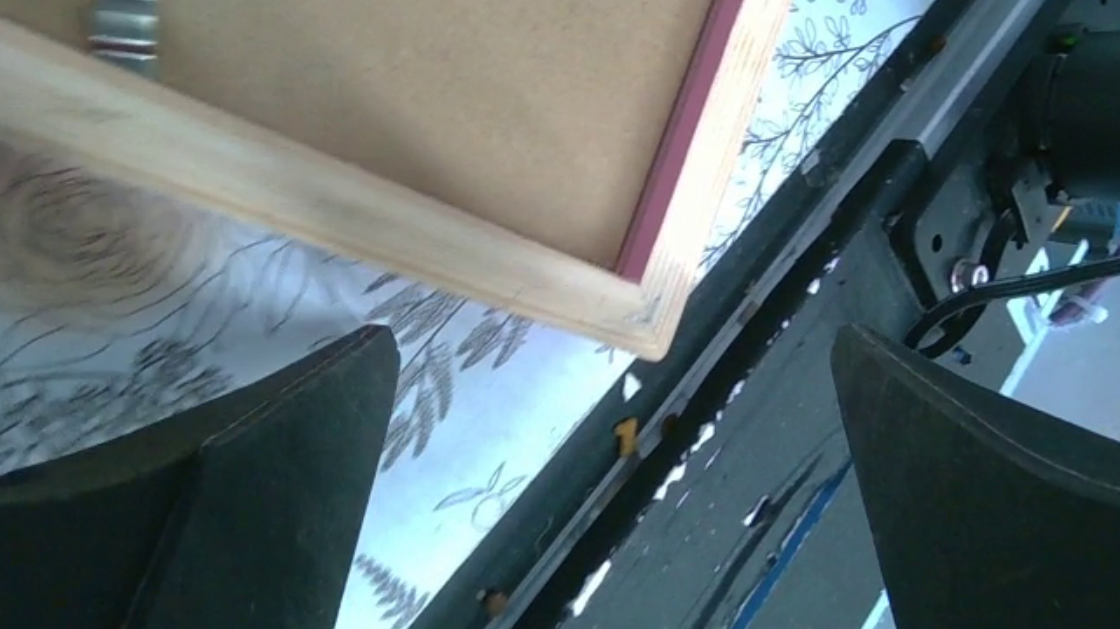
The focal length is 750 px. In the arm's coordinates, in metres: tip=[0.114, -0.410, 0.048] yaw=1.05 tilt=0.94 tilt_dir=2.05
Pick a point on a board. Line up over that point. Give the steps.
Board: pixel (474, 2)
Spot straight below the gripper: (576, 319)
Gap right in the image ≈ -0.015 m
Gap up in the image ≈ 0.066 m
Image right, in the arm's axes = (cos(yaw), sin(yaw)) = (cos(1.05), sin(1.05)) = (0.498, 0.867)
Image up, in the arm's axes = (-sin(yaw), cos(yaw)) = (-0.867, 0.498)
Move = gap right × image right + gap up × image up = -0.015 × (0.498, 0.867) + 0.066 × (-0.867, 0.498) = (-0.065, 0.020) m
Goal = tip + move = (0.114, -0.410) + (-0.065, 0.020) = (0.049, -0.390) m
Distance to move = √((-0.065)² + 0.020²) = 0.068 m
Already lined up (within 0.02 m)? 0.068 ≥ 0.02, so no
